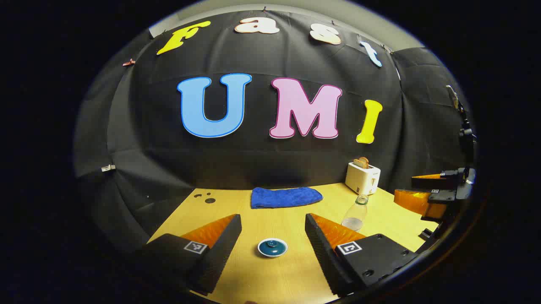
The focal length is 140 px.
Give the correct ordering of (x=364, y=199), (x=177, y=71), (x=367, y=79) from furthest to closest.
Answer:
1. (x=367, y=79)
2. (x=177, y=71)
3. (x=364, y=199)

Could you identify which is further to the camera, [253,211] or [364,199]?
[253,211]

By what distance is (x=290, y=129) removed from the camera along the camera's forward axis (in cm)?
59.0

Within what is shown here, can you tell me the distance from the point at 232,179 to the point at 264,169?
0.582ft

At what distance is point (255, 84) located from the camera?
19.44 inches

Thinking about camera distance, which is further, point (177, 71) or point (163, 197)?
point (163, 197)

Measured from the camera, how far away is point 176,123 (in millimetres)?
492

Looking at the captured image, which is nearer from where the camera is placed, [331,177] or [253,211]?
[253,211]

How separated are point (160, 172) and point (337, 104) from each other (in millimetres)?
1008

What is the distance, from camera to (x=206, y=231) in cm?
9.7

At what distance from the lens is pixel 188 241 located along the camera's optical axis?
67 mm

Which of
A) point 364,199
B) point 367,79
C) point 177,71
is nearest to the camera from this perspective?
point 364,199

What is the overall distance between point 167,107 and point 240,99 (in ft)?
1.168

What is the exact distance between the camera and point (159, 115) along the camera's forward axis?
45.5cm

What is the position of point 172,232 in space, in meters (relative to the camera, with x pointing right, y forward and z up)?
(-0.360, 0.322, -0.311)

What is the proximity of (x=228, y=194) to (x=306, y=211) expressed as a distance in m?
0.406

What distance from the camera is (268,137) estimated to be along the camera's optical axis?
593 millimetres

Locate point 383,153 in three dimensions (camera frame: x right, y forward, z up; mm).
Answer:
(800, 705, 33)

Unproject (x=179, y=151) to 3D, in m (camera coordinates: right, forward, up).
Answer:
(-0.442, 0.551, 0.032)

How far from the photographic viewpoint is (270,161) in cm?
64.0

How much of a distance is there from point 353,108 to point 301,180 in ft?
1.770

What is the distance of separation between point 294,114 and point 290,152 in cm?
20.3

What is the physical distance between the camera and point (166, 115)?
462 millimetres
